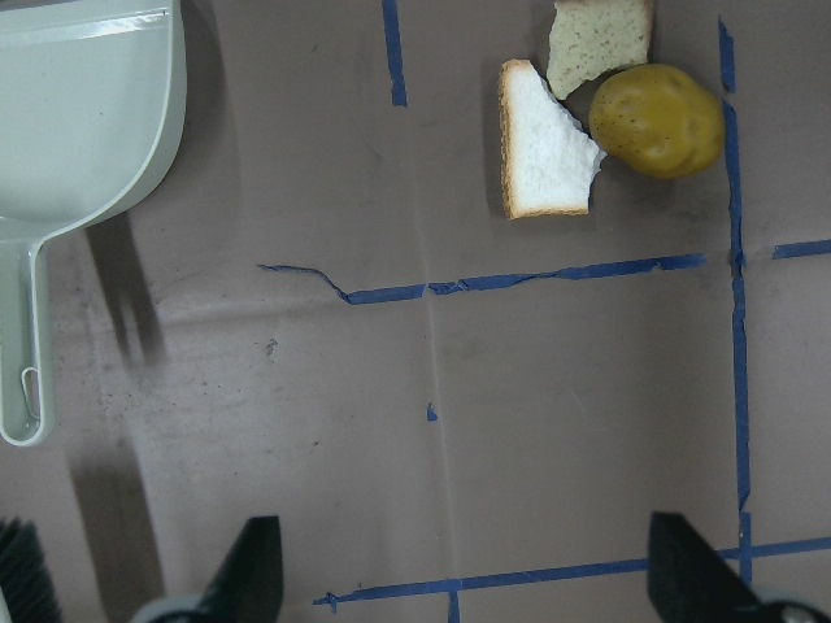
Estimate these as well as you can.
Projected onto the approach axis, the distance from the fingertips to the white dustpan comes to 29.3 centimetres.
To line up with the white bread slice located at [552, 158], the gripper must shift right.
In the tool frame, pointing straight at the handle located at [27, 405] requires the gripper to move down.
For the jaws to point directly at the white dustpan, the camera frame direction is up.
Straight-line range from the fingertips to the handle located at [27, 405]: 34.0 centimetres.
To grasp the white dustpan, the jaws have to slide left.
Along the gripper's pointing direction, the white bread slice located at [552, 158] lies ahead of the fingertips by 28.3 centimetres.
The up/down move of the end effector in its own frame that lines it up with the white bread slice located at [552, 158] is 13.5 centimetres up.
